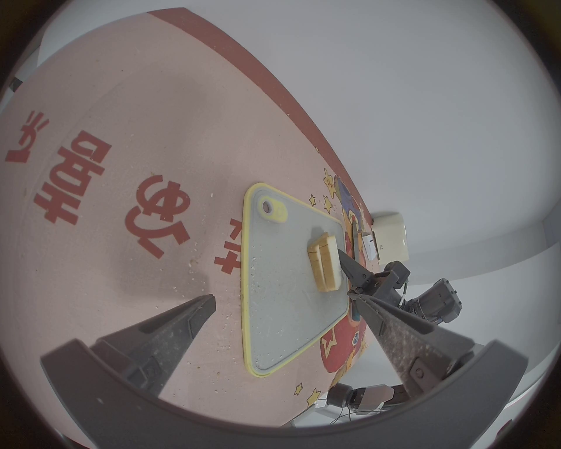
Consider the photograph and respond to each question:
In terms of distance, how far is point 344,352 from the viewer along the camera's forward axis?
0.268m

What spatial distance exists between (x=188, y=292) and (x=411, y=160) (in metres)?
0.582

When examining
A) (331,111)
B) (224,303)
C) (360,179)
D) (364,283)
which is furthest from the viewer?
(360,179)

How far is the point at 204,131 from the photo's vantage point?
106 mm

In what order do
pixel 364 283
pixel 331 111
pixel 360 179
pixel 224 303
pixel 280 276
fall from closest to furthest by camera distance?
1. pixel 224 303
2. pixel 280 276
3. pixel 364 283
4. pixel 331 111
5. pixel 360 179

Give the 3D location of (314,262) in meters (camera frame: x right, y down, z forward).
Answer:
(0.041, 0.049, 0.194)

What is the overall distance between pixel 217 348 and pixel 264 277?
0.070m

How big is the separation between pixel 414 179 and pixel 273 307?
0.601m

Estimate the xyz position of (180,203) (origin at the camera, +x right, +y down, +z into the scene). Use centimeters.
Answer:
(-6.9, -1.4, 8.9)

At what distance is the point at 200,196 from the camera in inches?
3.96

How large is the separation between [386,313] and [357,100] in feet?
1.289

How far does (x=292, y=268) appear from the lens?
16.5cm

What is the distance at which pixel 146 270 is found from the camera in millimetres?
67

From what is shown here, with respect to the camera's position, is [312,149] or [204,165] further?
[312,149]

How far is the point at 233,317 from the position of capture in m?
0.103

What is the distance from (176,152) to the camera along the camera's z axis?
0.287ft

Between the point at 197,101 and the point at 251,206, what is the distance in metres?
0.109

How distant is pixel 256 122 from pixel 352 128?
29.8cm

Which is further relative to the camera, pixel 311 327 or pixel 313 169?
pixel 313 169

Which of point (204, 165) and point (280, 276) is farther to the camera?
point (280, 276)

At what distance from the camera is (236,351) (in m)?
0.098

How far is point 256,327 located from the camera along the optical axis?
4.57 inches

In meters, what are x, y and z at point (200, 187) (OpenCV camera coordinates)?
(-0.061, -0.028, 0.101)
